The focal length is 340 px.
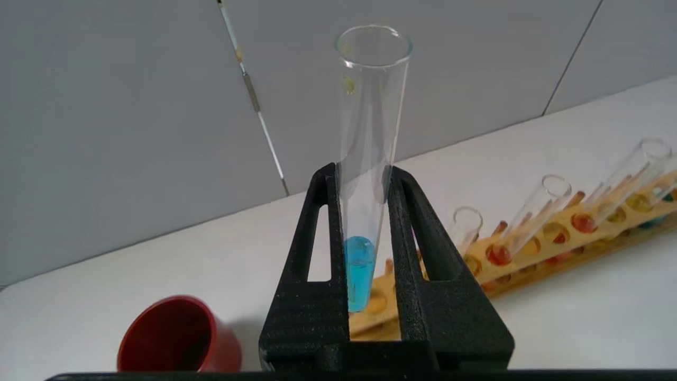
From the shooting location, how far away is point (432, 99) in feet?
1.383

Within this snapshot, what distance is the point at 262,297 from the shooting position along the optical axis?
0.397 meters

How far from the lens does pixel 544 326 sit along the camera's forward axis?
0.343 metres

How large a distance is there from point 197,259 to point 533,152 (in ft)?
1.585

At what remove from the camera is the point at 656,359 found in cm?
31.5

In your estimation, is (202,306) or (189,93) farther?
(189,93)

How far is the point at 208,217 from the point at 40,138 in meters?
0.202

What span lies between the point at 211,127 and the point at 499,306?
0.357 m

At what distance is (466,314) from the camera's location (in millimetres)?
73

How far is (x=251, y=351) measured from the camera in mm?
360

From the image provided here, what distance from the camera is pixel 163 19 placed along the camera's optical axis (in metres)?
0.266

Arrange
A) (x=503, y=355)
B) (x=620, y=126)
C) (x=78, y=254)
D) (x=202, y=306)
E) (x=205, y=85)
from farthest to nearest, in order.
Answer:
(x=620, y=126), (x=78, y=254), (x=205, y=85), (x=202, y=306), (x=503, y=355)

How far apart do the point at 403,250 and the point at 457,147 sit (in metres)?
0.446

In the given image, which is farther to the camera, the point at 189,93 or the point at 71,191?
the point at 71,191

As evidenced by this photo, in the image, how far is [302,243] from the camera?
97mm

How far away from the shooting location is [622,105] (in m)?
0.517

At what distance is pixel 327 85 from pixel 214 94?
11.5 cm

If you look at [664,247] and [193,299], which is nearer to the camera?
[193,299]

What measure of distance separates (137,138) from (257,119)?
120mm

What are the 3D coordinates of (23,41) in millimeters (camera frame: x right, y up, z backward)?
(-229, 108, -249)

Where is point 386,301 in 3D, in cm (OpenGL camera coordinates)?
(4.4, -9.7, -29.0)

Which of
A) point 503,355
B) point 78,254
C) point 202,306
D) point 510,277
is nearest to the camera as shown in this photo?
point 503,355

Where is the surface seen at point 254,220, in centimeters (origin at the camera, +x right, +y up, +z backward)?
(-11.0, -4.4, -46.5)
